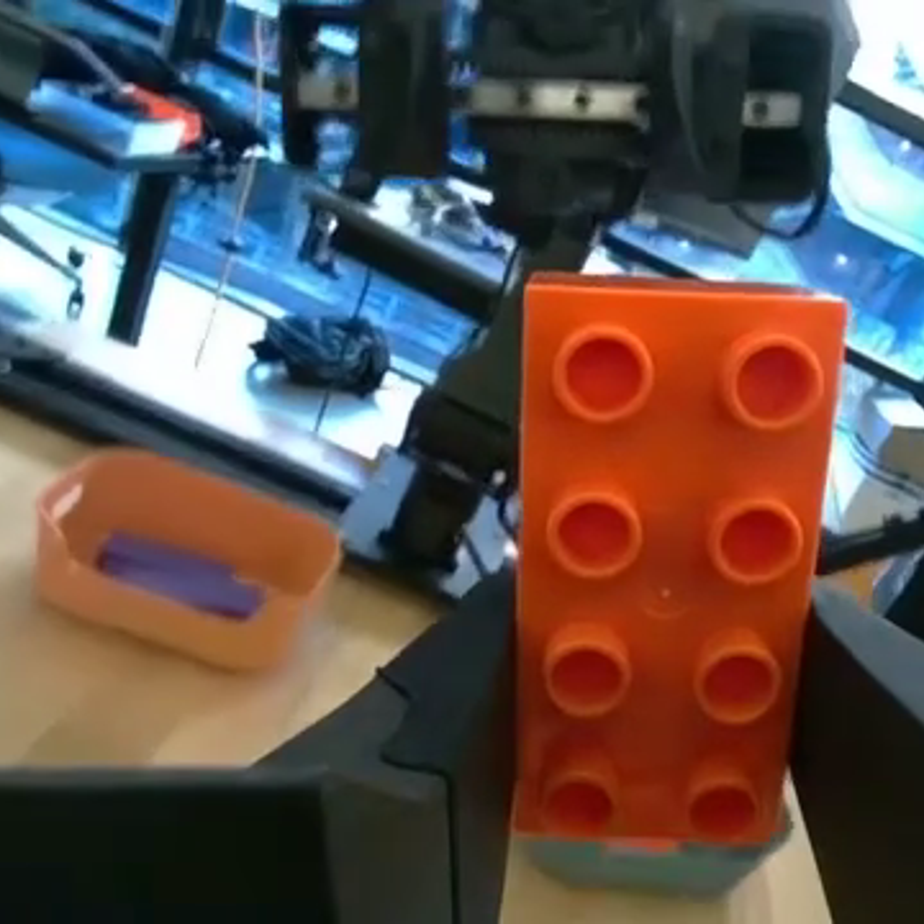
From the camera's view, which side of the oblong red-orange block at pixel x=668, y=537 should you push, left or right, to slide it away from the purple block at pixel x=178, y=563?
left
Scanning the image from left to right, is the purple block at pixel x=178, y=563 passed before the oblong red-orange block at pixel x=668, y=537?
yes
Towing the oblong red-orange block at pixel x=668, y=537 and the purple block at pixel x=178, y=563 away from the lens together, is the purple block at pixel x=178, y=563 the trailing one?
no
